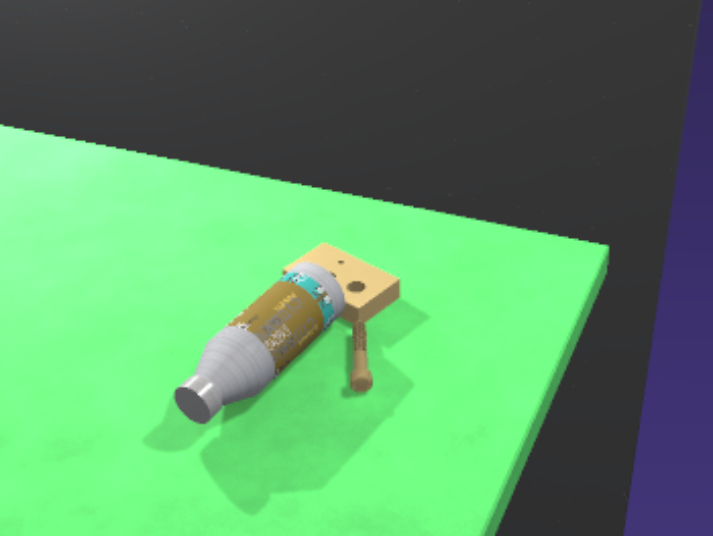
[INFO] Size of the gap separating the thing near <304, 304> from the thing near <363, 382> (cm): 1.2
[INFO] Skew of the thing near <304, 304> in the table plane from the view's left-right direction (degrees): 57
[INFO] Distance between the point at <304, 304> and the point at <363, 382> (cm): 6.9
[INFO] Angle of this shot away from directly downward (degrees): 54
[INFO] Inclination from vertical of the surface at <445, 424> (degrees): 90
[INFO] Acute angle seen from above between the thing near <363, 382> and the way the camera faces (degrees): 0
